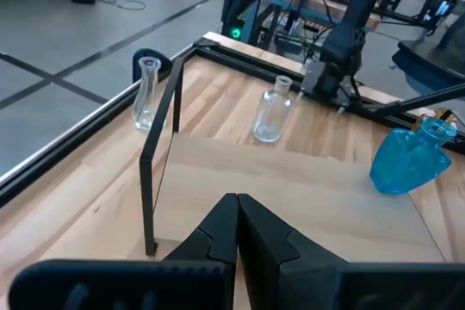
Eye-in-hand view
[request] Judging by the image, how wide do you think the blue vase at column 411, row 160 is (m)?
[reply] 0.087m
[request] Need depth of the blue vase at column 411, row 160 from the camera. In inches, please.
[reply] 15.7in
